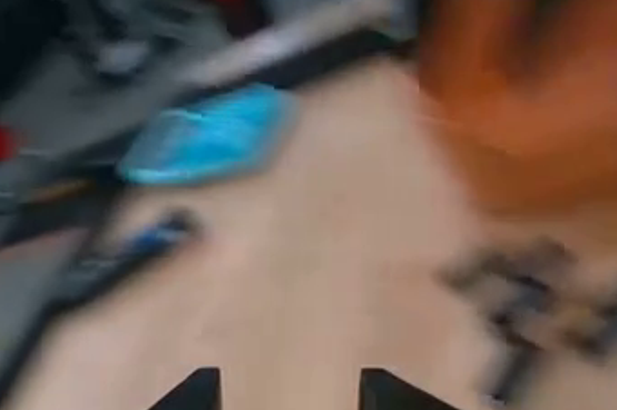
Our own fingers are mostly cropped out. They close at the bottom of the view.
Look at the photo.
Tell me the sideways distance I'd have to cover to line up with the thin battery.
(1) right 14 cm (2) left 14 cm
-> 2
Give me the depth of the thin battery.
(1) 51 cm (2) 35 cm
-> 1
